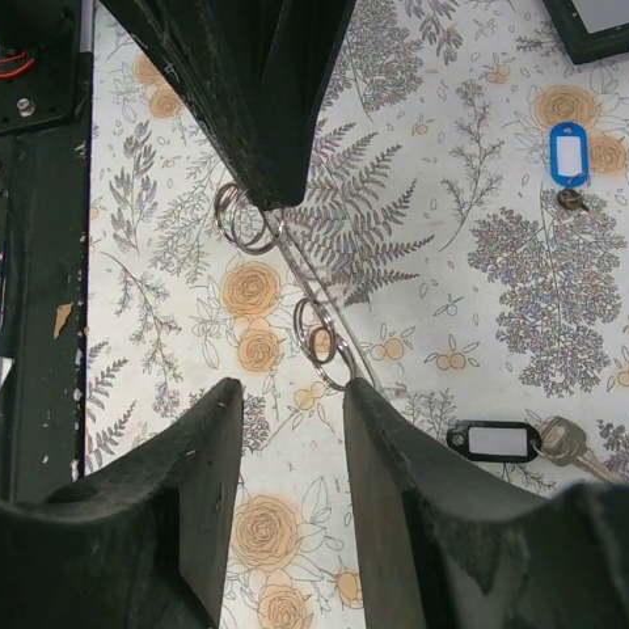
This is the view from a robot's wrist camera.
Q1. To tow the silver key at pixel (565,451) further from the centre of the photo, which side of it should the rope be tied to, left or right? Format: JSON
A1. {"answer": "right"}

Q2. If the gripper needs to reach the black tag at pixel (495,442), does it go left or right from the camera's viewpoint? Format: JSON
A2. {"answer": "right"}

Q3. After turning this image 90 degrees to the right, is the black tag at pixel (495,442) in the bottom or top half? Format: JSON
A3. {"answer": "bottom"}

Q4. Is the strip of image to the left of the silver key at pixel (565,451) narrower than the strip to its right? Format: JSON
A4. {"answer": "no"}

